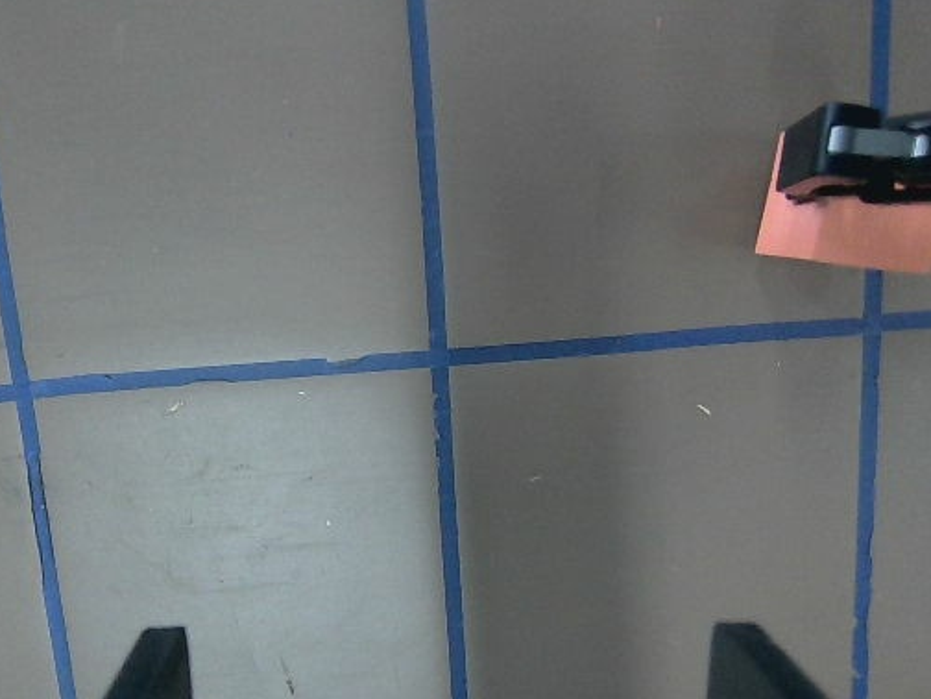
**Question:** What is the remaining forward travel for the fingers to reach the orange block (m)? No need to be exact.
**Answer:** 0.27 m

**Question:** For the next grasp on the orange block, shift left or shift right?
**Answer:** Right

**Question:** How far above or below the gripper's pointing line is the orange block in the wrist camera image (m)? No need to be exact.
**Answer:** Up: 0.08 m

